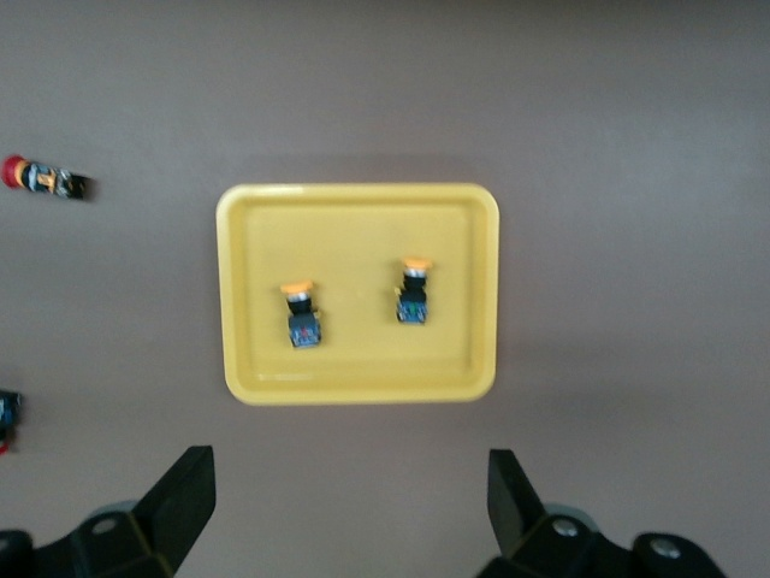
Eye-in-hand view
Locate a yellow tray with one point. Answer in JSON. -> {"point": [362, 388]}
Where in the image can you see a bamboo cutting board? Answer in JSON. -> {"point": null}
